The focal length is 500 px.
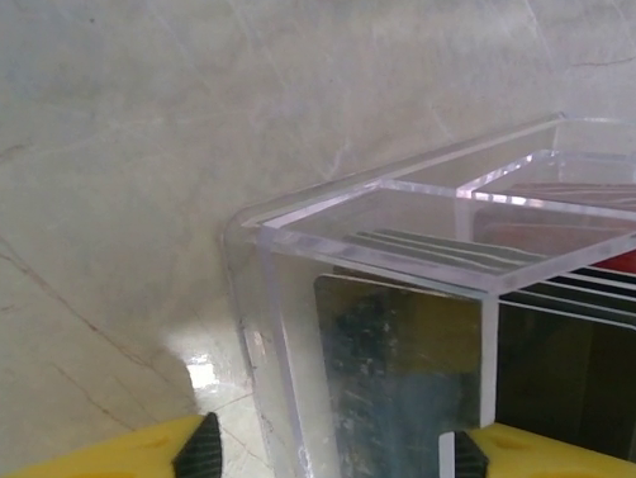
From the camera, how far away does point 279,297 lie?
0.10 metres

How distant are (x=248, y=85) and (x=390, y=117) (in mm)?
31

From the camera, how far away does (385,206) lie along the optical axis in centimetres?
10.2

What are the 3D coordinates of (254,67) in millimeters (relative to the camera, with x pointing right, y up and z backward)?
(-11, 29, -84)

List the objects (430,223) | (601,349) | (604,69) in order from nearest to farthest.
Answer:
1. (601,349)
2. (430,223)
3. (604,69)

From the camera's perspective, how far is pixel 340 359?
0.10 m

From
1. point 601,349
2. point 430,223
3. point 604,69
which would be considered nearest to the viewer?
point 601,349

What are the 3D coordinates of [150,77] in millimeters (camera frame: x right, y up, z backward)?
(-25, 24, -76)

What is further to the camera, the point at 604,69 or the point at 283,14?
the point at 604,69

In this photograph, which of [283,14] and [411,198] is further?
[411,198]

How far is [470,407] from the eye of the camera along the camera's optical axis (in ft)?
0.28

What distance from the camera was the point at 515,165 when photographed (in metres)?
0.12

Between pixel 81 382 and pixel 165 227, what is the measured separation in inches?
1.18

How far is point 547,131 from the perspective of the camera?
0.421ft

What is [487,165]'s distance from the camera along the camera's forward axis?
4.72 inches

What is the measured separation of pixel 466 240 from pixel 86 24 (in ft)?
0.23

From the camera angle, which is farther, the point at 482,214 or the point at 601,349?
the point at 482,214

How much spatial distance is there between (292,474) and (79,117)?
90 mm

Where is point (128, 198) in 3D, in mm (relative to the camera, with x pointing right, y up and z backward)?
(-30, 6, -79)

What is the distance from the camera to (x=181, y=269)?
8.8 cm

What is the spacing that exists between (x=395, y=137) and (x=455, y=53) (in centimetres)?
2.2

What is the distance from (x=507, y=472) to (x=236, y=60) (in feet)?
0.24

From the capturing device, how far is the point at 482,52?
0.358ft
